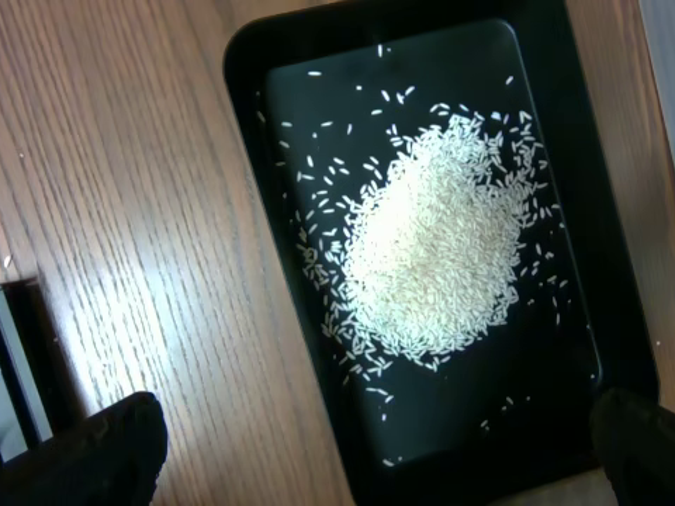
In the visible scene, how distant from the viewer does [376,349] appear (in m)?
0.273

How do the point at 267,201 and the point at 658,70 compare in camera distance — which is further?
the point at 658,70

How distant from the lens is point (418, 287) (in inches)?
10.77

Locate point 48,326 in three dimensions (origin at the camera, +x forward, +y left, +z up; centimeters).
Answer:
(26.4, 15.8, -4.1)

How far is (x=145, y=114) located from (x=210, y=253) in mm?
85

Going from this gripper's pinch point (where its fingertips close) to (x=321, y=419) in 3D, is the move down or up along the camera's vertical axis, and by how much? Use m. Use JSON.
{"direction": "down", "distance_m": 0.067}

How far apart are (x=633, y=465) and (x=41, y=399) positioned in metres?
0.276

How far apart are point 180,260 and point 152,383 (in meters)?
0.072

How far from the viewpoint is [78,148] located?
0.262 metres

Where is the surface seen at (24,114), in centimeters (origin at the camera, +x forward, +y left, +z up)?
(26.0, 16.8, 7.5)

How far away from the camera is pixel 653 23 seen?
27.5cm

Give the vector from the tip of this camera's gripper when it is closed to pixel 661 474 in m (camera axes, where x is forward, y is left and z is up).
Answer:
(-0.024, -0.047, -0.003)

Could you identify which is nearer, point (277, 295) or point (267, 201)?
point (267, 201)

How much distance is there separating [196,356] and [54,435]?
8.1 centimetres

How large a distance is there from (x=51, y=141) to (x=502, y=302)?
27.5 centimetres

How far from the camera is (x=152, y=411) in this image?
9.5cm

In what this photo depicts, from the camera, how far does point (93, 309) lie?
0.870ft

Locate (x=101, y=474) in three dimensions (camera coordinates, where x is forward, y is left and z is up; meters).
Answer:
(0.078, 0.039, -0.037)

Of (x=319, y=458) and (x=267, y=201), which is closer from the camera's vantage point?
(x=267, y=201)

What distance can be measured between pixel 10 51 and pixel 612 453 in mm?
322

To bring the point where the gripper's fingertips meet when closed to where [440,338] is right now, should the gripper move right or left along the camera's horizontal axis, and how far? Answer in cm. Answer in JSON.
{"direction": "right", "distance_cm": 5.6}

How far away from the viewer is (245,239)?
27.0 centimetres

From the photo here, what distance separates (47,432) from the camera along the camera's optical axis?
0.255 meters

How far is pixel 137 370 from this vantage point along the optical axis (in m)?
0.268

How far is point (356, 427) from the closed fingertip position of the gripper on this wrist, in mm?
193
